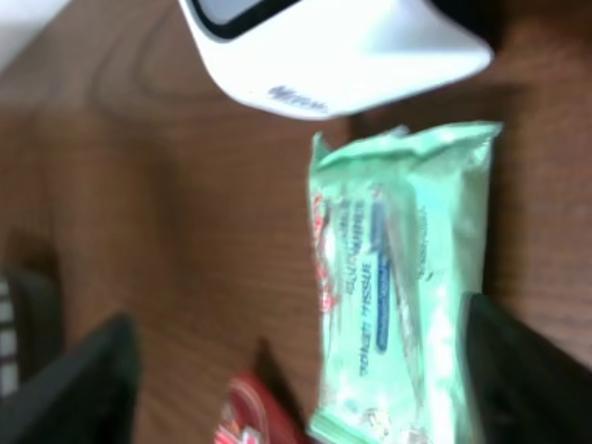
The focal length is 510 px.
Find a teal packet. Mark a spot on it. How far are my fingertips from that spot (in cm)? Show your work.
Where the fingertips would meet: at (285, 347), depth ≈ 9.5 cm
Teal packet: at (400, 185), depth ≈ 15.5 cm
Forward = object depth − fingertip depth = 15.5 − 9.5 = 6.0 cm
Right of the fingertips ≈ 3.5 cm
Down from the fingertips ≈ -2.8 cm
Straight-line distance = √(forward² + right² + down²) = √(6.0² + 3.5² + (-2.8)²) = 7.5 cm
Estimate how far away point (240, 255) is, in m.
0.277
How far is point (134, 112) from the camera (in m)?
0.372
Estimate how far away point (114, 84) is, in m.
0.397
